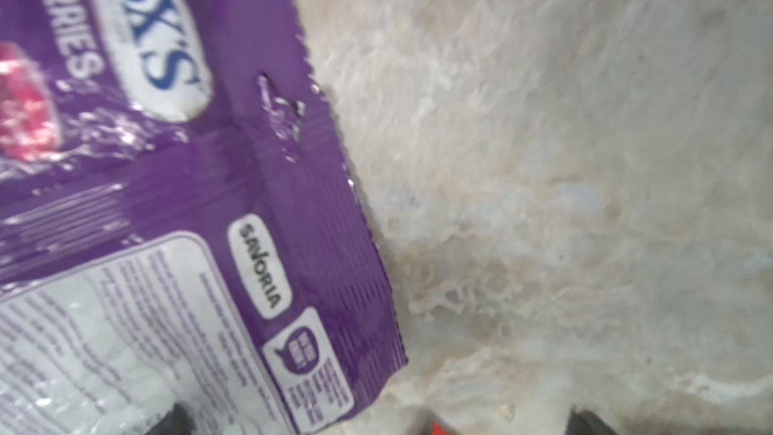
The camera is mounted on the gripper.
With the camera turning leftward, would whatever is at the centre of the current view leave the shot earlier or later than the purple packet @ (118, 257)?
earlier
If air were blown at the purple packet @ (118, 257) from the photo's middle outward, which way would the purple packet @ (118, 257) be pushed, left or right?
left
